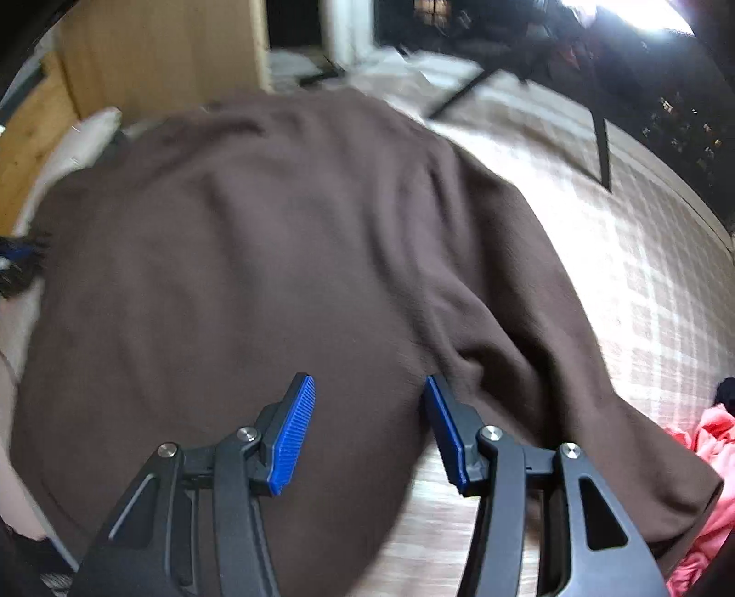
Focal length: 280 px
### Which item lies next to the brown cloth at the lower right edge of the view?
A crumpled pink fabric lies next to the brown cloth.

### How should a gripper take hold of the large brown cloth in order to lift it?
It should pinch a raised fold or a loose edge of the cloth and lift it gently.

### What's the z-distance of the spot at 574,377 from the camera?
Somewhere near 113 millimeters.

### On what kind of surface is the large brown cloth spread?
A pale plaid cover

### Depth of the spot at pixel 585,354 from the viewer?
About 121 millimeters from the camera.

